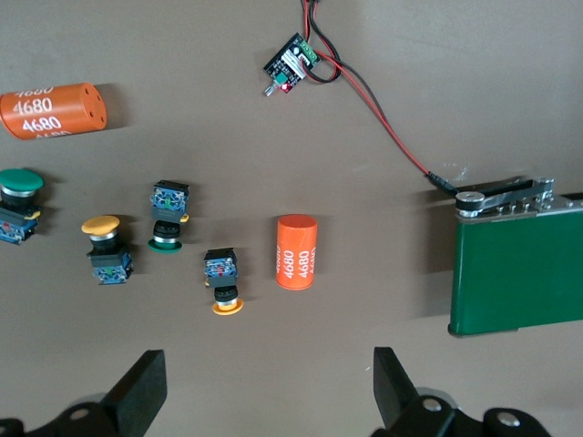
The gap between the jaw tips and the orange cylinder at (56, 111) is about 32.1 centimetres.
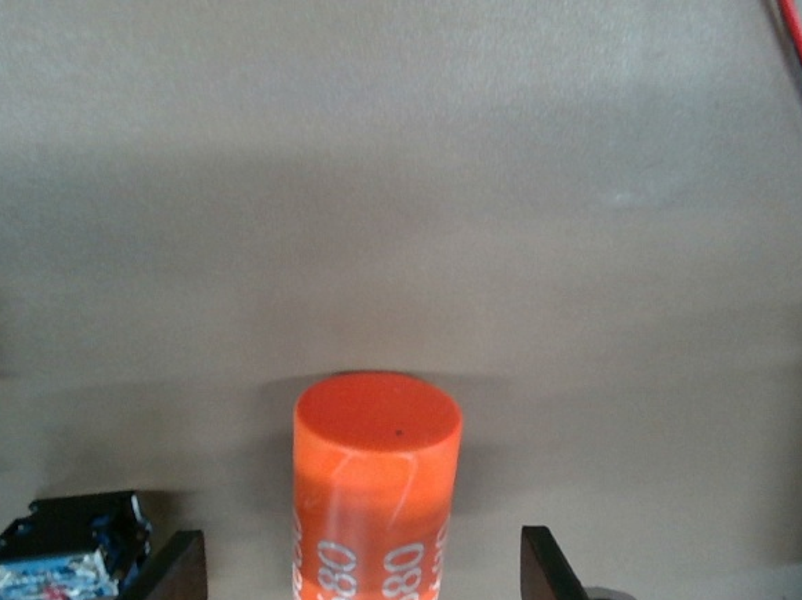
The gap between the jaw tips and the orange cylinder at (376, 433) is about 4.8 centimetres.
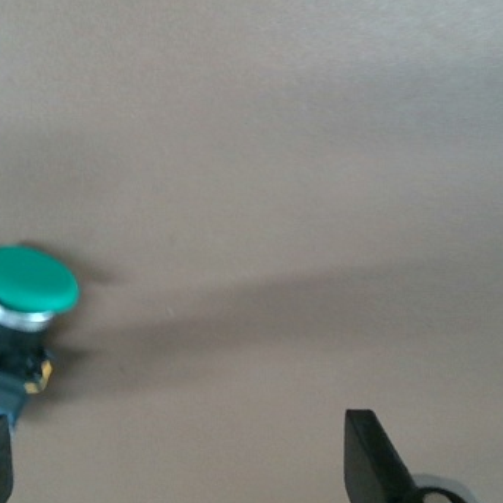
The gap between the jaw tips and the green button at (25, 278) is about 8.4 centimetres.
